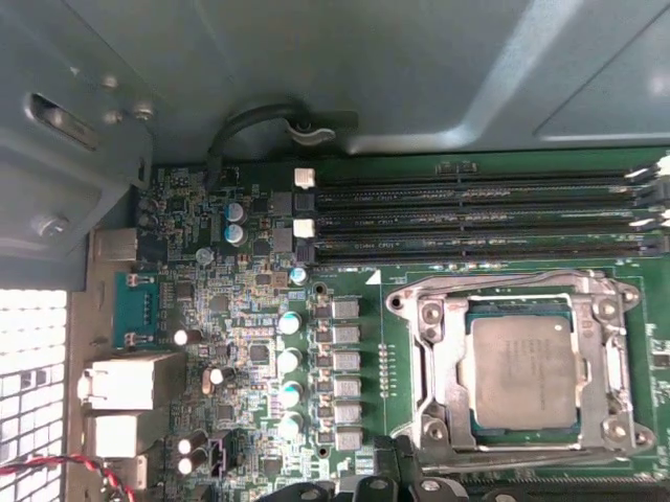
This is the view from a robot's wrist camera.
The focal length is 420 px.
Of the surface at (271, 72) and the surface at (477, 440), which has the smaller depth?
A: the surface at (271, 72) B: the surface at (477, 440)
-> A
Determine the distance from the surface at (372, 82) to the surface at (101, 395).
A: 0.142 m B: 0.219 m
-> A
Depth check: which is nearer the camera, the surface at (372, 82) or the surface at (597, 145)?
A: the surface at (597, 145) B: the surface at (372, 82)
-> B
